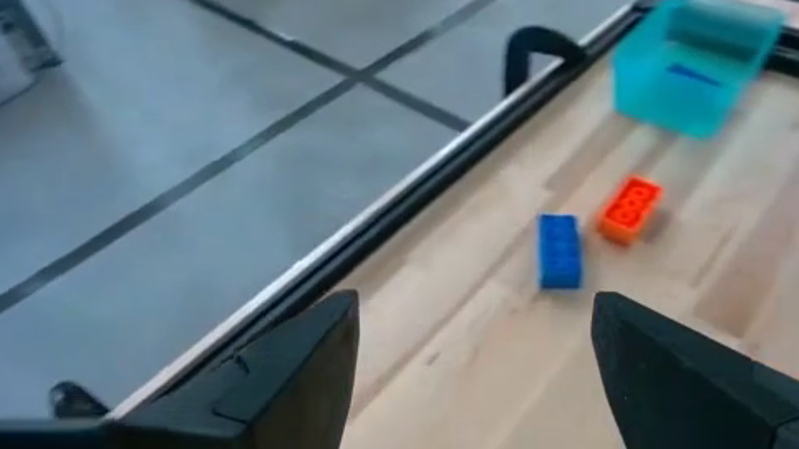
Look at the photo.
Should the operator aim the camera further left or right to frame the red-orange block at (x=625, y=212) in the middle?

right

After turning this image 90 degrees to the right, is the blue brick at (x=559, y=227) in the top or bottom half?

bottom

